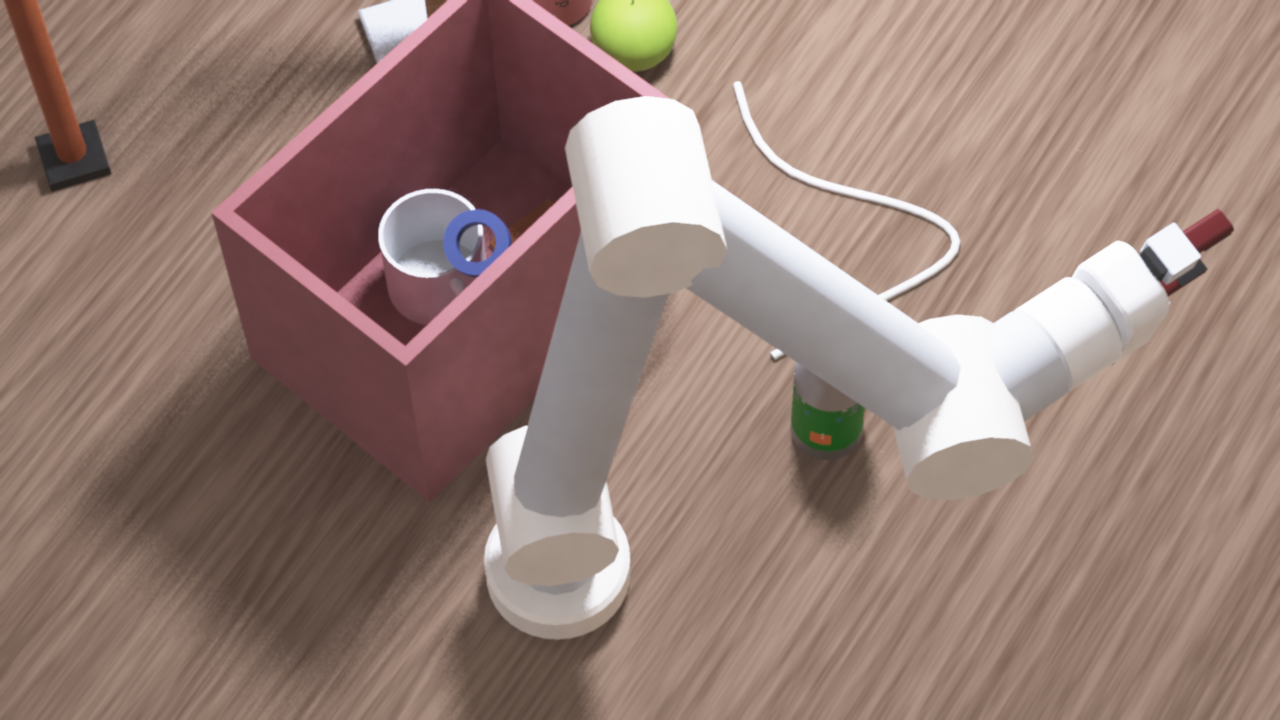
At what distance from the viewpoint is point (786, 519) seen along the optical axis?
2209 mm

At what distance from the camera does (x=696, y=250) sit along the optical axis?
5.633 ft

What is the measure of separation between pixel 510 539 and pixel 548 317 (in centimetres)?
21.9

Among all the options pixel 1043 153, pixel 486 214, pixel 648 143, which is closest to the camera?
pixel 648 143

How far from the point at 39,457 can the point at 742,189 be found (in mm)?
617

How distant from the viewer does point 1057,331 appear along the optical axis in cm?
184.9

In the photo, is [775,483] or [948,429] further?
[775,483]

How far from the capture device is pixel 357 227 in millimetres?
2272

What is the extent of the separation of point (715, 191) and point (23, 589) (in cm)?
74.7

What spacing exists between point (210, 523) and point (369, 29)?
478 millimetres

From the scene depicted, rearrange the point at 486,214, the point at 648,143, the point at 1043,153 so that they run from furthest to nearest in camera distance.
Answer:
1. the point at 1043,153
2. the point at 486,214
3. the point at 648,143

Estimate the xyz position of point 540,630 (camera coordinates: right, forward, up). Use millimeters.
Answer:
(-76, 2146, -206)

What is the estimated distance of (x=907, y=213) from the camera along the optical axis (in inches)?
92.41

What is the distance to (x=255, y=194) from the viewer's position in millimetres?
2108

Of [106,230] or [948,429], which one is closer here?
[948,429]

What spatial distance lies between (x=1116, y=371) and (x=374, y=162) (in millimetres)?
618

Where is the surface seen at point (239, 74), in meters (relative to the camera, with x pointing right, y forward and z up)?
(-0.345, 2.426, 0.246)

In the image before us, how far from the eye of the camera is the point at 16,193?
236.9cm

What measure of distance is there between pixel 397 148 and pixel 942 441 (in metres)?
0.624

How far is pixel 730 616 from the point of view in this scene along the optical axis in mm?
2169

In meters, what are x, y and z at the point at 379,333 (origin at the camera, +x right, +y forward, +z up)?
(-0.189, 2.043, 0.019)

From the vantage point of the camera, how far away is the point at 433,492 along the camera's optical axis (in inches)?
87.17

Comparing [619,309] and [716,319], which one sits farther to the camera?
[716,319]
